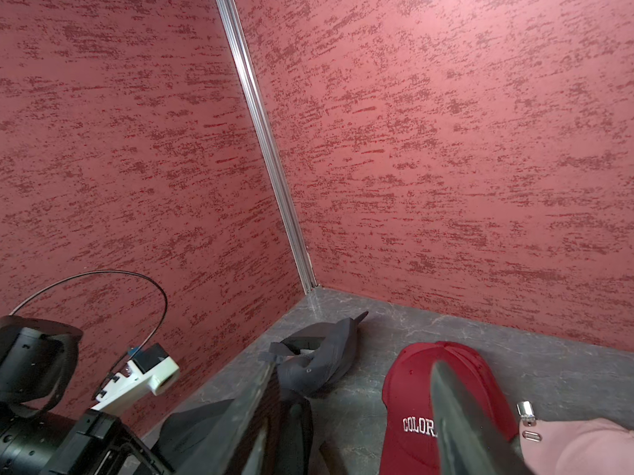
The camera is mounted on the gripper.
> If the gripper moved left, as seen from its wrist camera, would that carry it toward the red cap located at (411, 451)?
no
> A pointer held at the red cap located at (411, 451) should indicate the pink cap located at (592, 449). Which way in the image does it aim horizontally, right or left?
right
